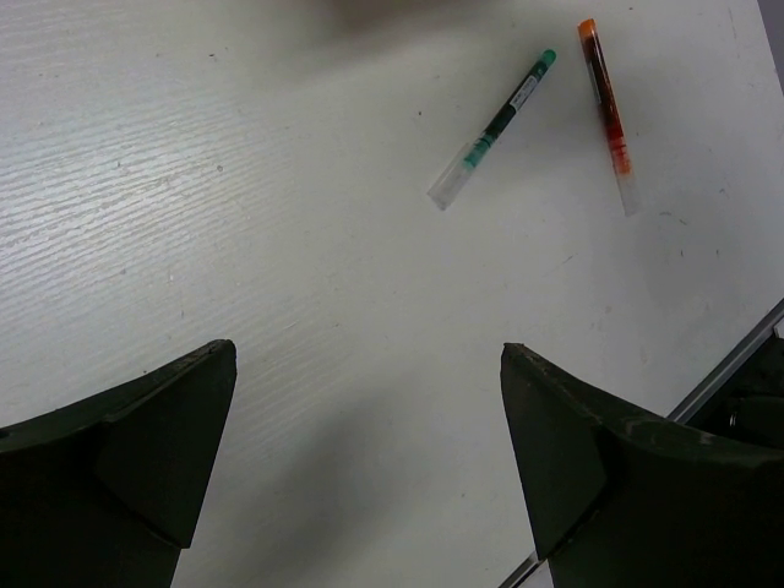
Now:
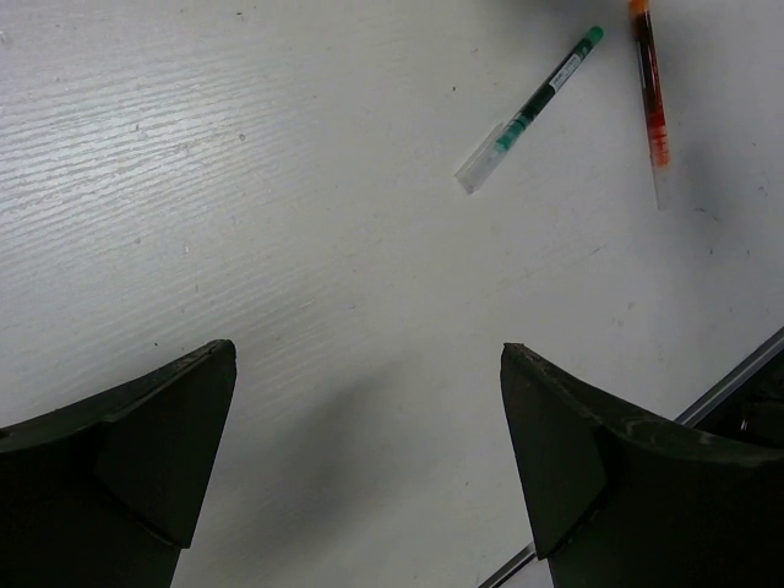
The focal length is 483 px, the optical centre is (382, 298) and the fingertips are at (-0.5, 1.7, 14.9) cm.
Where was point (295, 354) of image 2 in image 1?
[283, 374]
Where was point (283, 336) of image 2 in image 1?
[270, 356]
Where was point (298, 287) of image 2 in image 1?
[282, 308]
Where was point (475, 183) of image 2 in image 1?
[446, 200]
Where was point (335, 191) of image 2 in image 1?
[312, 215]
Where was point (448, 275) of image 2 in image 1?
[428, 289]
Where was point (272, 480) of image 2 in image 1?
[268, 503]
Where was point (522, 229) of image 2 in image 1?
[496, 241]
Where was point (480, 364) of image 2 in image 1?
[466, 375]
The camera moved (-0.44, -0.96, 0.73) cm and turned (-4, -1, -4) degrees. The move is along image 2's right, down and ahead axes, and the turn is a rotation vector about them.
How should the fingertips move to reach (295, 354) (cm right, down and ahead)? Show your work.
In image 1: (283, 374)
Lens distortion: small
Without the rotation = (283, 374) rotated by (4, 1, 4) degrees = (289, 333)
Disparity in y = 333 - 354 = -21 px
Pixels from centre = 333 - 298 = 35 px
Depth = (focal length × move down - pixels from centre × move ahead) / disparity = (483 × (-0.96) - 35 × 0.73) / (-21) = (-463.68 - 25.55) / (-21) = -489.23 / (-21) = 23.3 cm
Right of the camera = (x - centre x) × depth / focal length = (295 - 382) × 23.3 / 483 = -4.2 cm
Down from the camera = (y - centre y) × depth / focal length = (354 - 298) × 23.3 / 483 = 2.7 cm
Offset = (right, down, depth) - fingertips = (-4.2, 2.7, 23.3) - (-0.5, 1.7, 14.9) = (-3.7, 1.0, 8.4) cm
Is that point where the fingertips would close? no
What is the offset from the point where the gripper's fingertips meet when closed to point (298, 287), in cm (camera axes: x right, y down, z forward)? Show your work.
In image 1: (282, 308)
Lens distortion: small
Without the rotation = (282, 308) rotated by (4, 1, 4) degrees = (291, 268)
Disparity in y = 268 - 287 = -19 px
Pixels from centre = 268 - 298 = -30 px
Depth = (focal length × move down - pixels from centre × move ahead) / disparity = (483 × (-0.96) - (-30) × 0.73) / (-19) = (-463.68 - (-21.9)) / (-19) = -441.78 / (-19) = 23.3 cm
Right of the camera = (x - centre x) × depth / focal length = (298 - 382) × 23.3 / 483 = -4.1 cm
Down from the camera = (y - centre y) × depth / focal length = (287 - 298) × 23.3 / 483 = -0.5 cm
Offset = (right, down, depth) - fingertips = (-4.1, -0.5, 23.3) - (-0.5, 1.7, 14.9) = (-3.6, -2.2, 8.4) cm
Is that point where the fingertips would close? no
